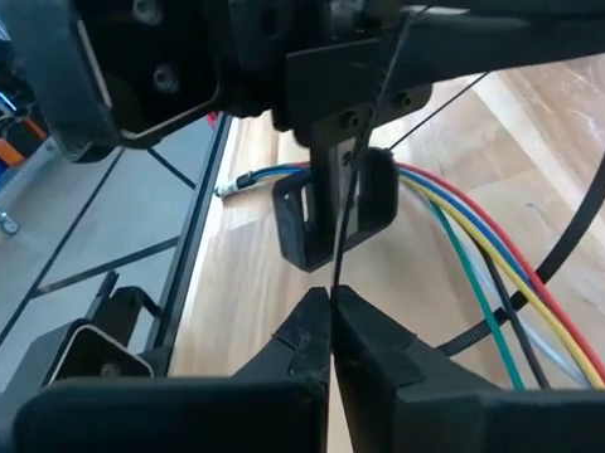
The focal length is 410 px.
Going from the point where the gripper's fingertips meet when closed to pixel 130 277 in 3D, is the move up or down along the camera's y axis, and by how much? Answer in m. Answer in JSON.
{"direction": "down", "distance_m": 0.198}

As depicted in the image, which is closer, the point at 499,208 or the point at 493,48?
the point at 493,48

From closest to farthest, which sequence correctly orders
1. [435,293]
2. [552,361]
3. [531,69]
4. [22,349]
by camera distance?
[552,361] < [435,293] < [531,69] < [22,349]

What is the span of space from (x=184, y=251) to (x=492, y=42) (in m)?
0.213

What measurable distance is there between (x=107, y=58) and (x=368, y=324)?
0.088 metres

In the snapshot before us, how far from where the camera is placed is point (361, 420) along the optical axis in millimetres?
76

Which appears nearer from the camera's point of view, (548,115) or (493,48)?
(493,48)

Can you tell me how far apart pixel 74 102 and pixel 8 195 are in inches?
146.36

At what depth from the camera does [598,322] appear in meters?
0.126

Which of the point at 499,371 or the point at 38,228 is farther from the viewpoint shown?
the point at 38,228

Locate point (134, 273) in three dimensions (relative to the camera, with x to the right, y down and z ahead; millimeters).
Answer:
(-721, 202, 1715)

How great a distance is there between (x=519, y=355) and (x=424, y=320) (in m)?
0.033

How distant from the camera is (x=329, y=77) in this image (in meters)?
0.114

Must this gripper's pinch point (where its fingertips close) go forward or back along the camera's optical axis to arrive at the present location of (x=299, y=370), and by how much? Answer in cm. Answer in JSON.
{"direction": "back", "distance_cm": 4.8}

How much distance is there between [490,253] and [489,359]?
0.133ft

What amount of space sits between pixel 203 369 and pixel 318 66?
137 millimetres

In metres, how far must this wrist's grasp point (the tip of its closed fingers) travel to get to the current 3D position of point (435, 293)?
0.066

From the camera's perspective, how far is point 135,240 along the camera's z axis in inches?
75.11

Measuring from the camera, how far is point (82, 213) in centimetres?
242.8

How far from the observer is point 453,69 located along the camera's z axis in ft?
0.316

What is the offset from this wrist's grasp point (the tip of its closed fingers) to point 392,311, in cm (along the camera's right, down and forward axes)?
(2.8, 1.4, 5.1)

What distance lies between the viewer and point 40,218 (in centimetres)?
273.4

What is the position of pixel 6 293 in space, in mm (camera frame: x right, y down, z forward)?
(-1604, 366, 2138)

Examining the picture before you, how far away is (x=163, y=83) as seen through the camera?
0.111 meters

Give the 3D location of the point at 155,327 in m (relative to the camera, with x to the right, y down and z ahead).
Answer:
(-0.079, 0.055, 0.216)

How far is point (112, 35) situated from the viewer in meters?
0.099

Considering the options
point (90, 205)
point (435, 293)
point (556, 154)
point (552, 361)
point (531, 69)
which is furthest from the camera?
point (90, 205)
